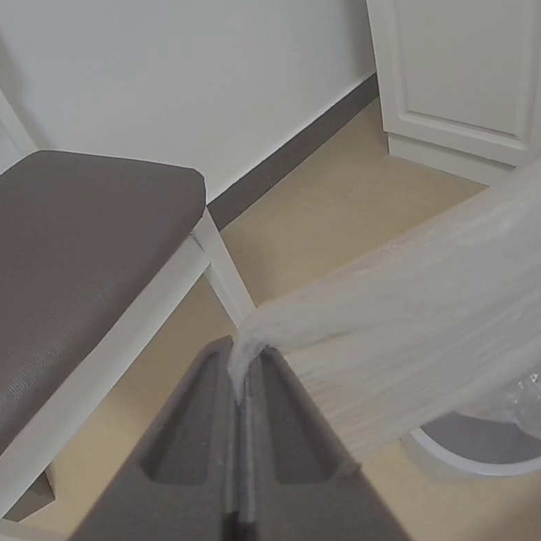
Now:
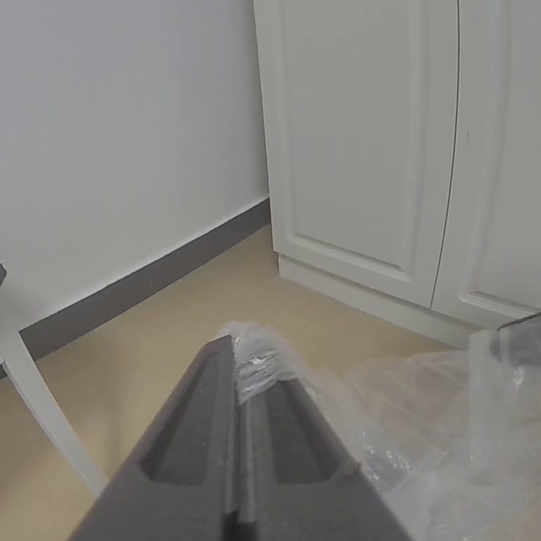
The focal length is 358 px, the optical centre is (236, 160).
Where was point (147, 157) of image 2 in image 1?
[251, 54]
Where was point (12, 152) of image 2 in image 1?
[126, 73]
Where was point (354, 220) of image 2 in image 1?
[469, 92]
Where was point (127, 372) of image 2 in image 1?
[267, 261]
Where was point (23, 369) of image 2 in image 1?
[223, 266]
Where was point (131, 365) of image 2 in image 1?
[268, 254]
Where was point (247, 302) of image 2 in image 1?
[365, 183]
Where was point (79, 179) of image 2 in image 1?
[193, 87]
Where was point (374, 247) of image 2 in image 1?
[489, 117]
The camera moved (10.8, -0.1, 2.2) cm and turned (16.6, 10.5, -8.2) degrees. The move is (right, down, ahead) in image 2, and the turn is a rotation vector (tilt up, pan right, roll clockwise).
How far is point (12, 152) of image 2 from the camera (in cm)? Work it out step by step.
In image 1: (126, 73)
Lens distortion: too large to triangulate
Depth by eye ≈ 60.4 cm
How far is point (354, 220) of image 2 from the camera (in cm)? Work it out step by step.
In image 1: (469, 92)
Lens distortion: too large to triangulate
Depth by eye ≈ 69.0 cm
